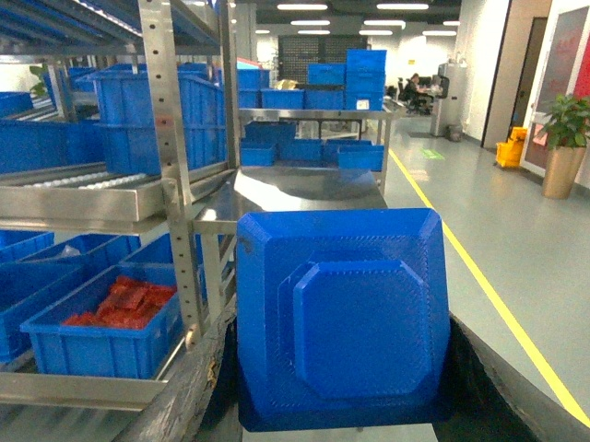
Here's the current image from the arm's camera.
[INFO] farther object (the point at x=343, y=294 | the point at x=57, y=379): the point at x=57, y=379
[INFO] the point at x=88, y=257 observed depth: 1.51 m
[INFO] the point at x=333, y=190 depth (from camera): 1.27 m
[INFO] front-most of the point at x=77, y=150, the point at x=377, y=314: the point at x=377, y=314
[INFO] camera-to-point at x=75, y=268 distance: 1.44 m
